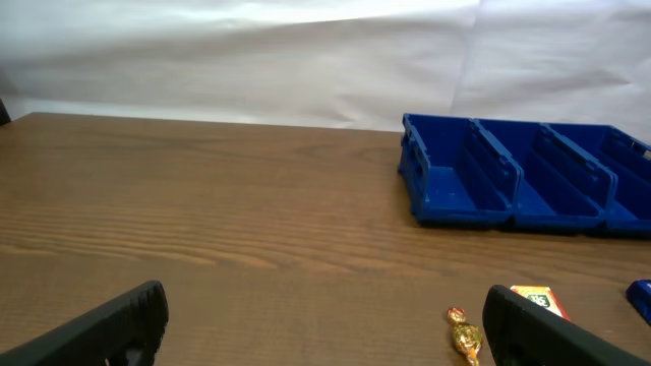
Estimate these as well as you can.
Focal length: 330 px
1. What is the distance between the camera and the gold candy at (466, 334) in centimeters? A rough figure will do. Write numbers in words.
twenty-six centimetres
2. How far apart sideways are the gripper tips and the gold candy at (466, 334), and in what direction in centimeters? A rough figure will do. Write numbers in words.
right by eleven centimetres
